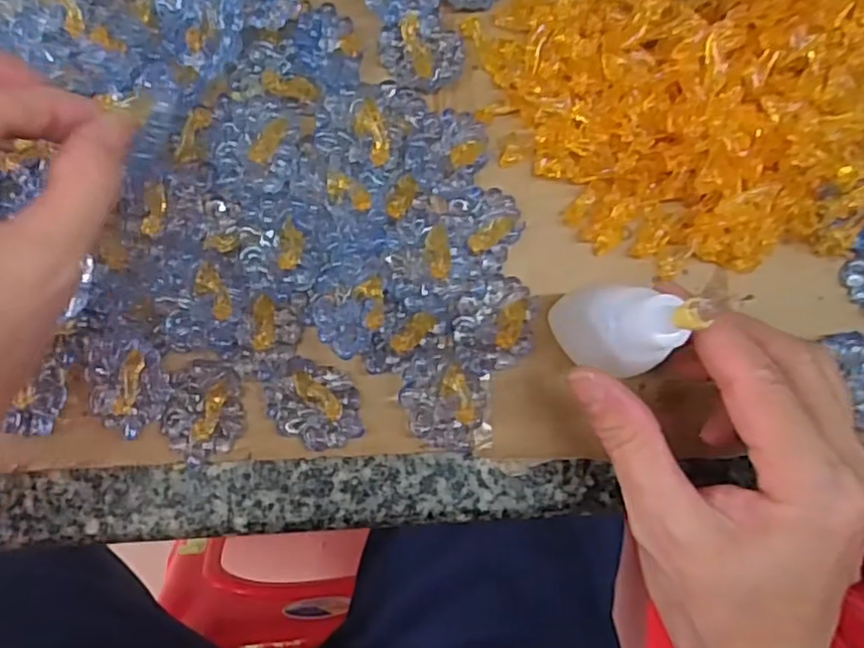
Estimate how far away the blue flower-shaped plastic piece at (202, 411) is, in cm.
24.6
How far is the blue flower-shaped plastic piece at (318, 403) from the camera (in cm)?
24.9
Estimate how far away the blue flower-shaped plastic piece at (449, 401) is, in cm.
24.6
